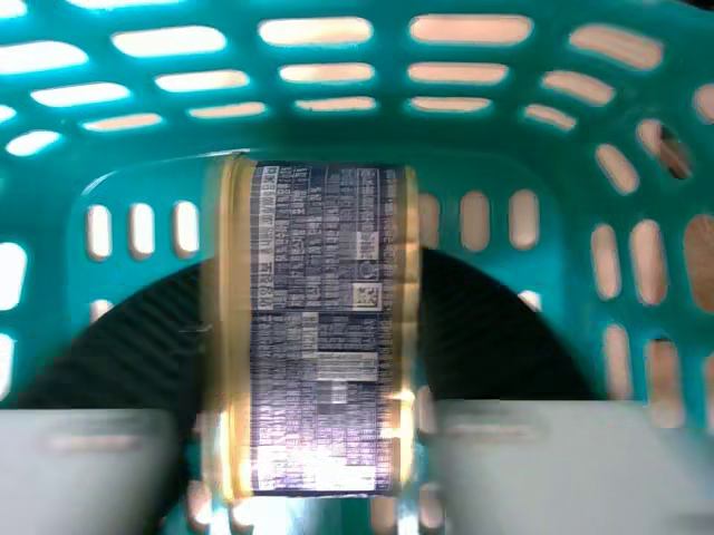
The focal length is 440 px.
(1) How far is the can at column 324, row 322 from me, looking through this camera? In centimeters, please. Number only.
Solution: 10.2
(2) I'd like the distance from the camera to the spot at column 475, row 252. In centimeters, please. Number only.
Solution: 15.1
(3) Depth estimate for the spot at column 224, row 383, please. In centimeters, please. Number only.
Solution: 10.1
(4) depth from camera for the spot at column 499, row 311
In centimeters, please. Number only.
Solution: 10.2
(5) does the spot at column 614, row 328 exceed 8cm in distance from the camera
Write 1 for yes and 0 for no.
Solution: 1
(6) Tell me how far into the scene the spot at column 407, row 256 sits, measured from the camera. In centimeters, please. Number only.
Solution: 10.4
